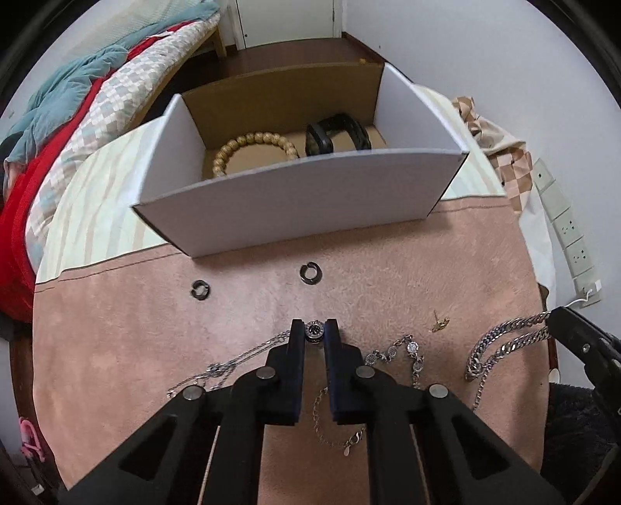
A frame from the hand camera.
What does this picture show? A black gripper reaches over a cloth-covered surface with scattered jewellery and an open box, in a room with a bed in the background.
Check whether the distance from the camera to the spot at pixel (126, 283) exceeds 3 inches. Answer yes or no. yes
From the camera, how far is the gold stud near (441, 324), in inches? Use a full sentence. Measured from the camera, the gold stud near (441, 324) is 5.3 inches away.
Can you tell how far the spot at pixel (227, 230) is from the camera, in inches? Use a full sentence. Measured from the camera, the spot at pixel (227, 230) is 5.3 inches away.
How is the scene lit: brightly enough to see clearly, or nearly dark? Brightly enough to see clearly
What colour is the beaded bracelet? The beaded bracelet is a light tan or beige colour.
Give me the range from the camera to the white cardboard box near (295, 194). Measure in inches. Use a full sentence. Relative to the camera, the white cardboard box near (295, 194) sits at a depth of 4.5 inches.
